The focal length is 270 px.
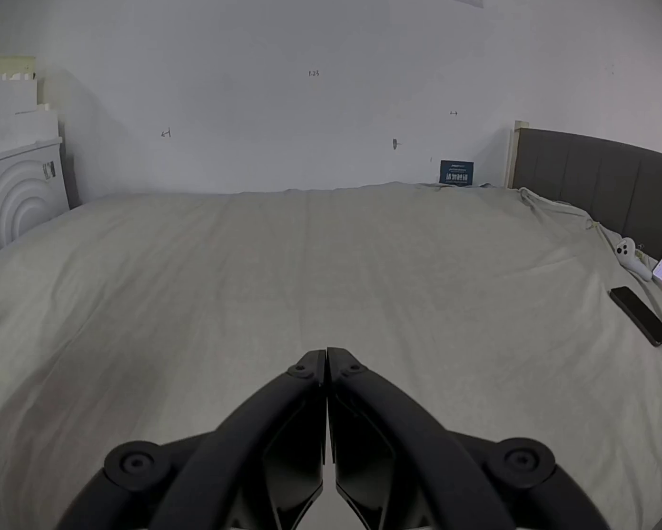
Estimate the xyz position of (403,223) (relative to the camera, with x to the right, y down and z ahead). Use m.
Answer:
(0.178, -0.099, 0.639)

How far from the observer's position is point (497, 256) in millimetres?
474

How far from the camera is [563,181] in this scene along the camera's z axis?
70.5 cm

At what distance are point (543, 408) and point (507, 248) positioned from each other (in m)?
0.383

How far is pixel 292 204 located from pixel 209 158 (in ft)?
1.632

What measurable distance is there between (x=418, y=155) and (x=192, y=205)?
0.906 metres

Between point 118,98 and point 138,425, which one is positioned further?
point 118,98

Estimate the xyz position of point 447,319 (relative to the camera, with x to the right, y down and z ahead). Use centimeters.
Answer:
(15.6, 7.6, 34.0)

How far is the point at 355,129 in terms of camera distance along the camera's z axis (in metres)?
0.979

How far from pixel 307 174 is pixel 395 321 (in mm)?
851

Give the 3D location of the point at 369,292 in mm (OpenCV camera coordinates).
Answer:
(56, 41, 397)

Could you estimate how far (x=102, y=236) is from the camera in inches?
21.53

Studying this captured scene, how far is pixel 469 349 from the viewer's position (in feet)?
0.958

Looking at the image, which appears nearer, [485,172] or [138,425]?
[138,425]

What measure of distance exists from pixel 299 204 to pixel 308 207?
5.6 cm

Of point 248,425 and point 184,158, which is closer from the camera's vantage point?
point 248,425

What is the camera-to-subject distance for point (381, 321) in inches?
13.44

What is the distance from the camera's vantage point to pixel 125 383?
0.742ft

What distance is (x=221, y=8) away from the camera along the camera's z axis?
680mm

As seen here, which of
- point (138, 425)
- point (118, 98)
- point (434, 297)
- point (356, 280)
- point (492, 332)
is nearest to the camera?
point (138, 425)

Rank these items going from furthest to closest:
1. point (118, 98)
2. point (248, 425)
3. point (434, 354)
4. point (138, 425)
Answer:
point (118, 98) > point (434, 354) > point (138, 425) > point (248, 425)

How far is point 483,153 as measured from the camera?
105.1 cm

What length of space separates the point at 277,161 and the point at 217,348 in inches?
35.00
